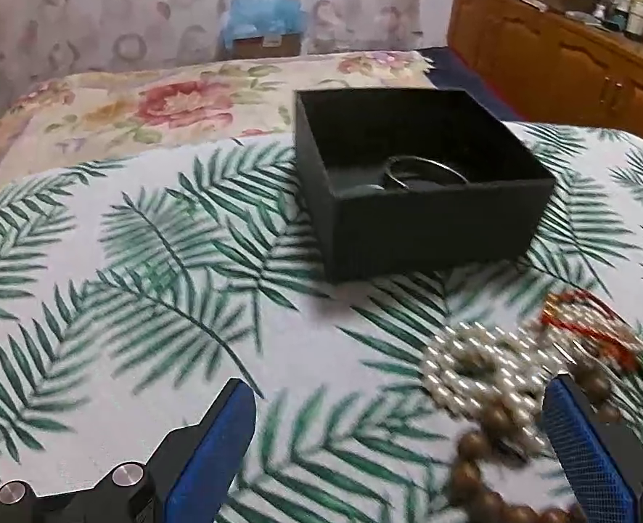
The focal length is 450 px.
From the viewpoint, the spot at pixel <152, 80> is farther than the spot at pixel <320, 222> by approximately 0.96 meters.
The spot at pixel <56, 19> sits 1.52 meters from the camera.
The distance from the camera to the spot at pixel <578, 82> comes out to 1.35 meters.
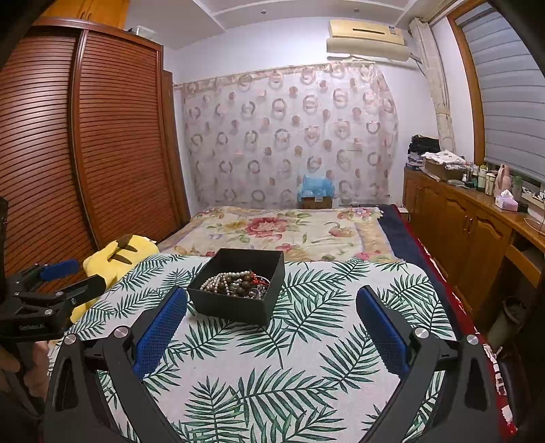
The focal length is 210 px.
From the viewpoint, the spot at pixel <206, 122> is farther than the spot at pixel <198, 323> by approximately 1.72 meters.
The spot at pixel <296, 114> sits 1.87 meters from the camera.
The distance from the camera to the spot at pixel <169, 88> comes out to 1.75 meters.
